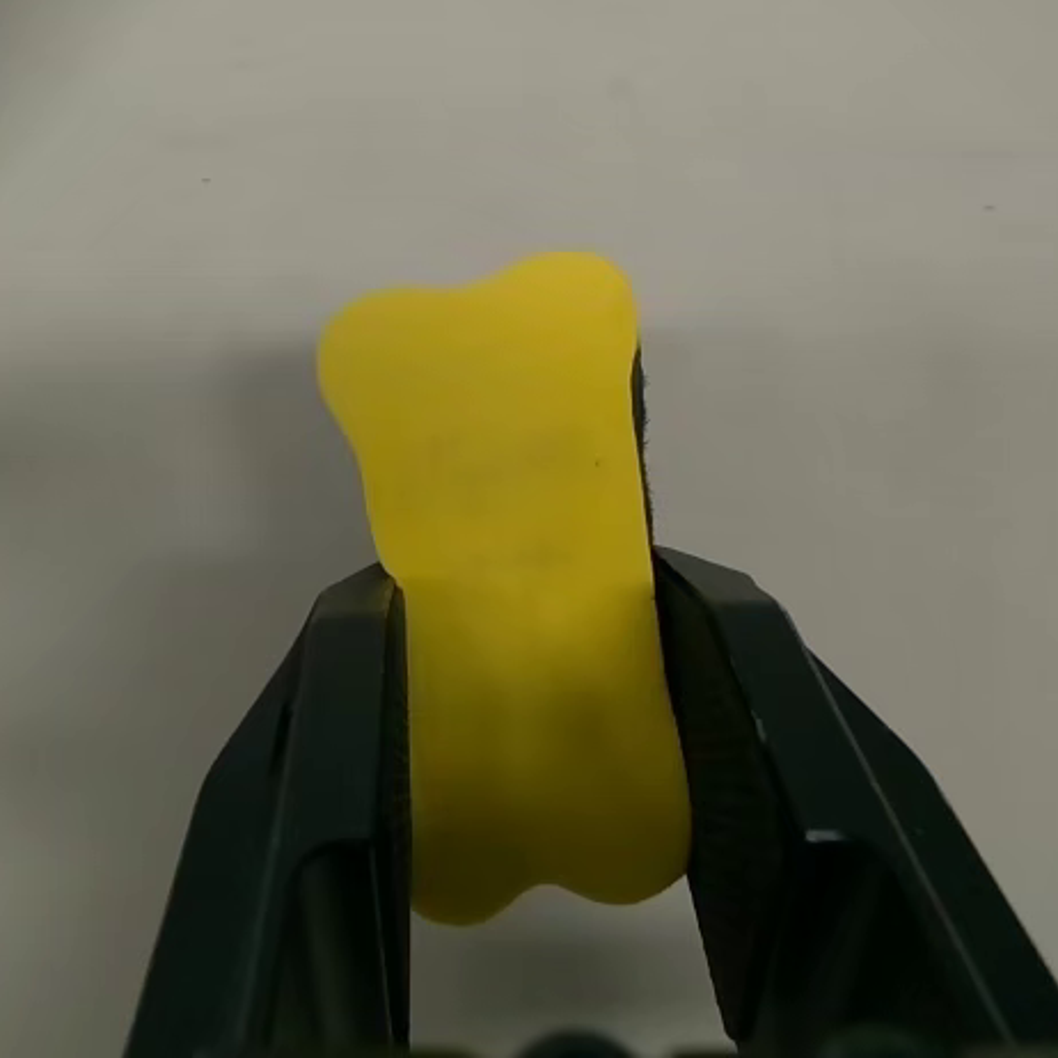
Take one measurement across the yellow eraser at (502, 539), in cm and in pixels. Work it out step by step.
Real size ≈ 6.3 cm
Edge pixels: (470, 285), (545, 882)
Size in the image = √((545 - 470)² + (882 - 285)²) = 602 px
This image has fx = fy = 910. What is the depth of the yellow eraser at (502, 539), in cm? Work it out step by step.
Distance = focal length × real size / size in the image = 910 × 6.3 / 602 = 9.5 cm
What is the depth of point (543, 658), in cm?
8.6
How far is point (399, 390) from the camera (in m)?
0.10
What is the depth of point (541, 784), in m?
0.08
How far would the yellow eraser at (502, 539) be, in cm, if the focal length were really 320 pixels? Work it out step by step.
Distance = focal length × real size / size in the image = 320 × 6.3 / 602 = 3.3 cm
